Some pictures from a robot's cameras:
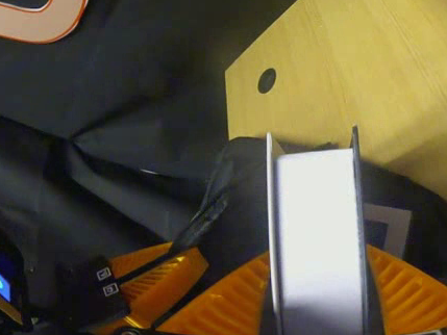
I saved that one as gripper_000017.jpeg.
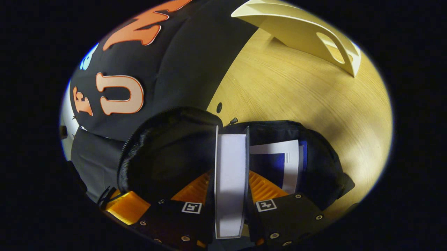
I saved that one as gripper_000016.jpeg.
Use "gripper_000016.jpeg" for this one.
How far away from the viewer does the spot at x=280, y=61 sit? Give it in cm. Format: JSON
{"result_cm": 20.9}
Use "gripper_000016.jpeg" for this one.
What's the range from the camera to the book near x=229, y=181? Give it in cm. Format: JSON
{"result_cm": 10.9}
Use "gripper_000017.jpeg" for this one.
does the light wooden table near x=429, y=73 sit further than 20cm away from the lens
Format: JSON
{"result": true}
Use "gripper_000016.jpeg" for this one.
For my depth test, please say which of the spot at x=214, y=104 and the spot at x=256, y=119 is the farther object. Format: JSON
{"result": "spot at x=214, y=104"}
